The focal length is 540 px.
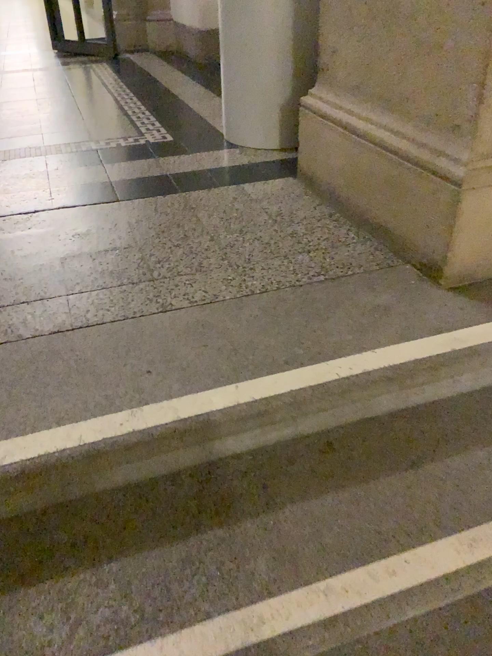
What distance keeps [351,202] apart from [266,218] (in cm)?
25

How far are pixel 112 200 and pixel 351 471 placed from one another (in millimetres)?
1223

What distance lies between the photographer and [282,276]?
1333mm

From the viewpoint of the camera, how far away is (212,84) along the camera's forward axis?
3705 mm

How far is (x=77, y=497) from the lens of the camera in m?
0.96

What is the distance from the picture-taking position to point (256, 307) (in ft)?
3.96

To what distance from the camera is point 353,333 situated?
1.12m

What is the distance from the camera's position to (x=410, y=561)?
0.85m

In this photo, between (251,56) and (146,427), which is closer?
(146,427)

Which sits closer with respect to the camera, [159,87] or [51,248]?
[51,248]

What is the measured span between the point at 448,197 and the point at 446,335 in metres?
0.30

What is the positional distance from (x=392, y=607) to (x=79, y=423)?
57 centimetres

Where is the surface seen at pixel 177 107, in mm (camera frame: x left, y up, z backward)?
(376, 1177, -3004)

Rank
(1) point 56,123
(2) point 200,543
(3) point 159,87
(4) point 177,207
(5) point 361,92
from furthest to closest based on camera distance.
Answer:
(3) point 159,87 → (1) point 56,123 → (4) point 177,207 → (5) point 361,92 → (2) point 200,543

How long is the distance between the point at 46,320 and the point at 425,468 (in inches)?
33.0

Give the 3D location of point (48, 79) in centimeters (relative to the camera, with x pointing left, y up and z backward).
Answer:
(138, 170, -384)

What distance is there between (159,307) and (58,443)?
1.39 ft

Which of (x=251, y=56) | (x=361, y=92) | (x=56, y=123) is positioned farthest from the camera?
(x=56, y=123)

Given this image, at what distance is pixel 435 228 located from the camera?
1207mm

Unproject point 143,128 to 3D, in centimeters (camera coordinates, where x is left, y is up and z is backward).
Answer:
(49, 93, -263)

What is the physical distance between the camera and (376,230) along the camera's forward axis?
4.82ft

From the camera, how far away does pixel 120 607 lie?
2.65ft

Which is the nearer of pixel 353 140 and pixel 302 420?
pixel 302 420
